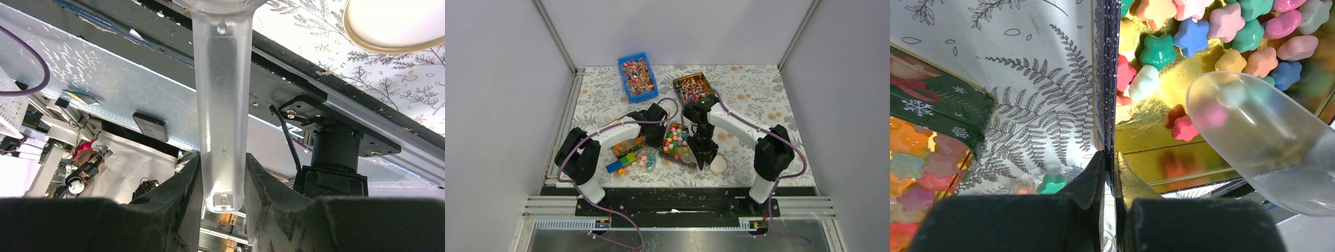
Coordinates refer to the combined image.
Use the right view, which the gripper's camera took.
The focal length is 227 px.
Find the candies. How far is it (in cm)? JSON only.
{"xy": [1205, 26], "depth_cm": 14.0}
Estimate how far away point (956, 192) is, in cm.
17.9
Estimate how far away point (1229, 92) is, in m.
0.15
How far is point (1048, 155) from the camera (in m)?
0.18
